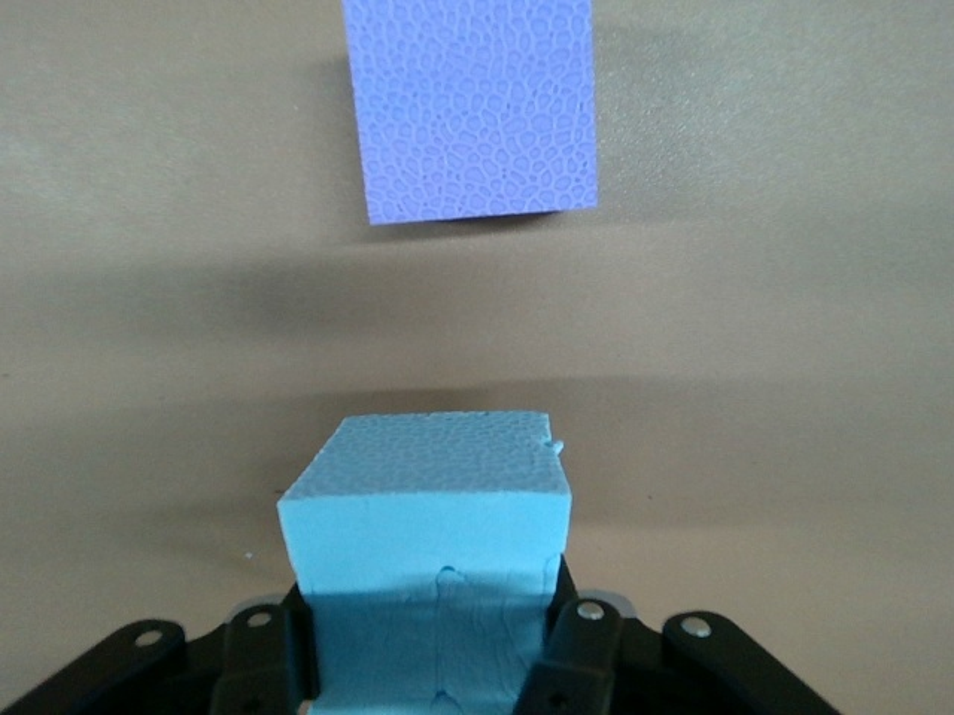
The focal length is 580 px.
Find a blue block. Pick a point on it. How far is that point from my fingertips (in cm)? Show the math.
Where the fingertips would meet: pixel (442, 569), depth ~ 16.4 cm
Blue block: pixel (474, 110), depth ~ 13.3 cm
Ahead = object depth - fingertip depth = 13.3 - 16.4 = -3.1 cm
Right of the fingertips ~ 0.9 cm
Down from the fingertips ~ -11.7 cm
Distance = sqrt(ahead**2 + right**2 + down**2) = sqrt((-3.1)**2 + 0.9**2 + (-11.7)**2) = 12.1 cm
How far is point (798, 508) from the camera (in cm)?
22.3
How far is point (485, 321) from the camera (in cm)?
20.8
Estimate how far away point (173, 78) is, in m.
0.190
